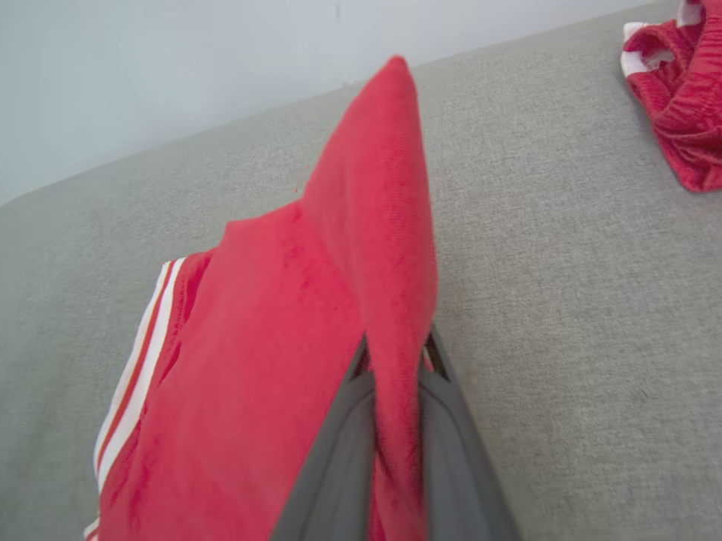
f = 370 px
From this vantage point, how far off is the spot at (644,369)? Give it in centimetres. 14.2 centimetres.
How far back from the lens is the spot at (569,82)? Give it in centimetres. 24.5 centimetres.
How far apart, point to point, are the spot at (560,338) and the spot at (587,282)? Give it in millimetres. 32 millimetres.
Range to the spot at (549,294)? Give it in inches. 6.7 inches.
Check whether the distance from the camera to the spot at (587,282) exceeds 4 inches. Yes.
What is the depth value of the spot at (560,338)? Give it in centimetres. 16.0 centimetres.
